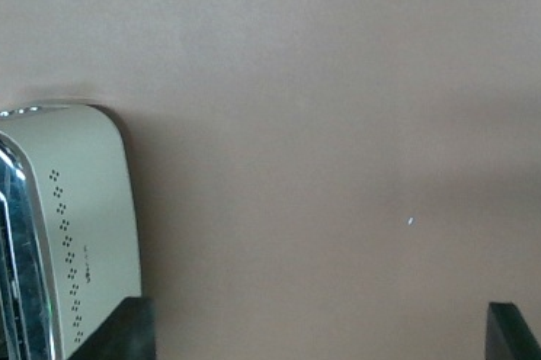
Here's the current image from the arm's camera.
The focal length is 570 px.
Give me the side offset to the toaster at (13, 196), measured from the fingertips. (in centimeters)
23.5 cm to the left
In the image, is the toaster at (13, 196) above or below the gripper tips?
above
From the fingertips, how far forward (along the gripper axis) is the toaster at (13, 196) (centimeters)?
23.5 cm
